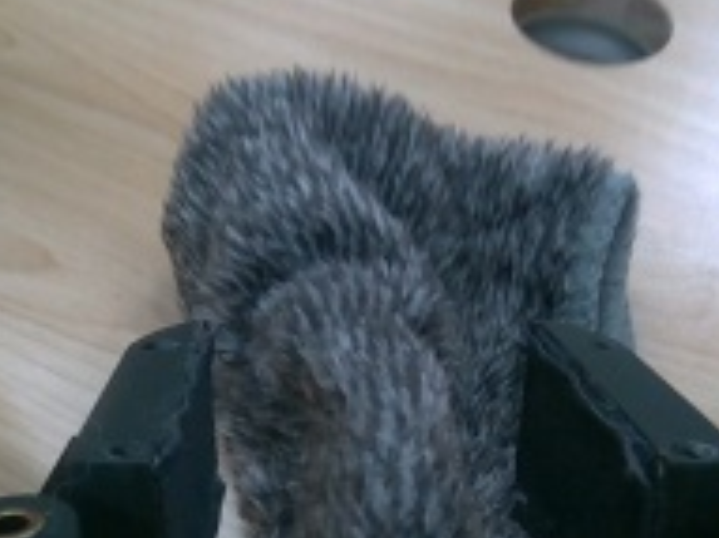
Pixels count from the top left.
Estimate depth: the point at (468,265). I'd estimate 140 mm.
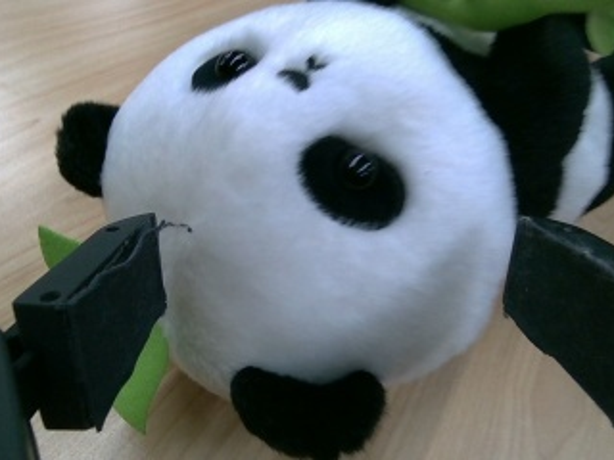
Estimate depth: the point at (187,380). I'd estimate 152 mm.
